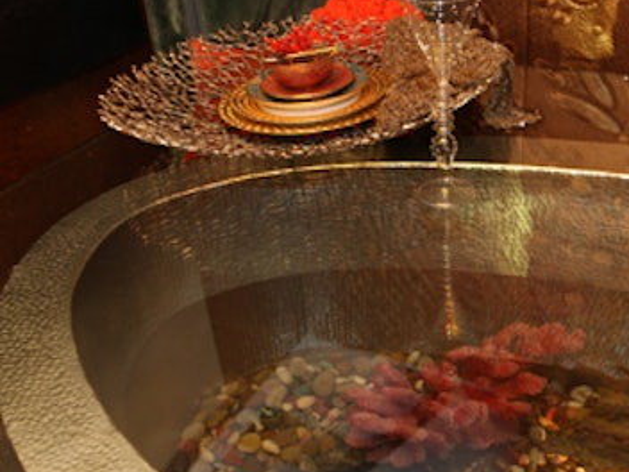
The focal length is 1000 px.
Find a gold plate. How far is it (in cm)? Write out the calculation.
Position in the image: (279, 126)
Edges: (222, 118), (376, 104)
Span in pixels = √((376 − 222)² + (118 − 104)²) = 155 px
Physical span ≈ 19.9 cm
Depth = focal length × physical span ÷ span in pixels = 1000 × 19.9 ÷ 155 = 128.4 cm
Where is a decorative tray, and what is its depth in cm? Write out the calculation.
Position in the image: (245, 120)
Edges: (99, 102), (510, 102)
Span in pixels = 510 − 99 = 411 px
Physical span ≈ 54.8 cm
Depth = focal length × physical span ÷ span in pixels = 1000 × 54.8 ÷ 411 = 133.3 cm
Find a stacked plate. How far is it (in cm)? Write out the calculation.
Position in the image: (304, 104)
Edges: (220, 115), (383, 92)
Span in pixels = √((383 − 220)² + (115 − 92)²) = 165 px
Physical span ≈ 21.1 cm
Depth = focal length × physical span ÷ span in pixels = 1000 × 21.1 ÷ 165 = 127.9 cm
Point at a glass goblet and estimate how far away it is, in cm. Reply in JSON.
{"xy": [444, 47], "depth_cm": 122.2}
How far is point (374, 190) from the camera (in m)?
1.241
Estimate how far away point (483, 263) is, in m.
1.107
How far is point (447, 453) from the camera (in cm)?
91.5
